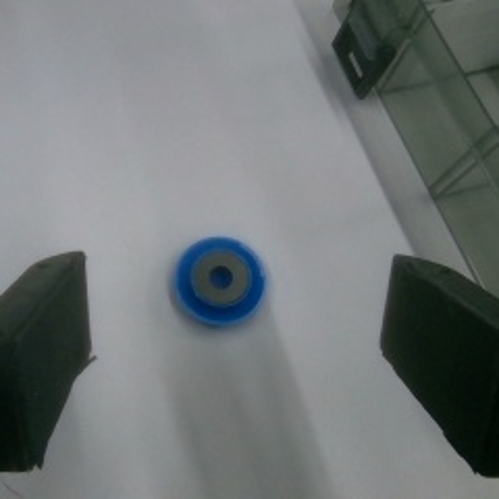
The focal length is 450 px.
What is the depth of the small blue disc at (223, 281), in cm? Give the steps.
True size: about 2.8 cm
Endpoints: (175, 281), (265, 281)
Size in the image = 265 - 175 = 90 px
Depth = focal length * true size / size in the image = 450 * 2.8 / 90 = 14.0 cm
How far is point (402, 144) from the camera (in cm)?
17.3
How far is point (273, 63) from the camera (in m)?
0.183
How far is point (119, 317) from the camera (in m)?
0.145
